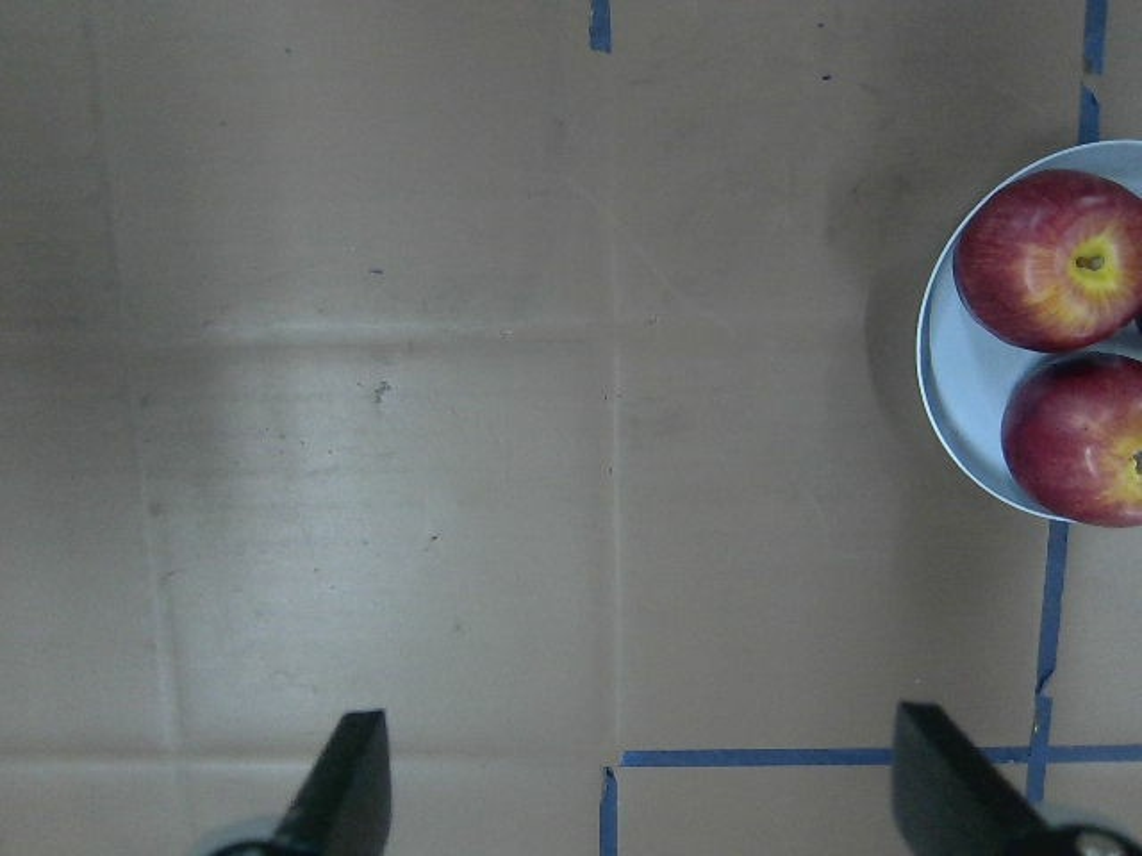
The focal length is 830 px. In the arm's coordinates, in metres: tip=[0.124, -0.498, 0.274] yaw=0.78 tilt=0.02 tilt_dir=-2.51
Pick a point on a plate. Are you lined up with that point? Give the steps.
Plate: at (948, 391)
Spot straight below the gripper: (611, 489)
Offset right in the picture ≈ 0.165 m
Offset up in the picture ≈ 0.049 m
Picture right, in the arm's axes = (cos(yaw), sin(yaw)) = (cos(0.78), sin(0.78)) = (0.711, 0.703)
Picture up, in the arm's axes = (-sin(yaw), cos(yaw)) = (-0.703, 0.711)
Move = offset right × picture right + offset up × picture up = 0.165 × (0.711, 0.703) + 0.049 × (-0.703, 0.711) = (0.083, 0.151) m
Target = tip + move = (0.124, -0.498) + (0.083, 0.151) = (0.207, -0.347) m
Length of the move = √(0.083² + 0.151²) = 0.172 m
Lined up (within 0.02 m)? 0.172 ≥ 0.02, so no
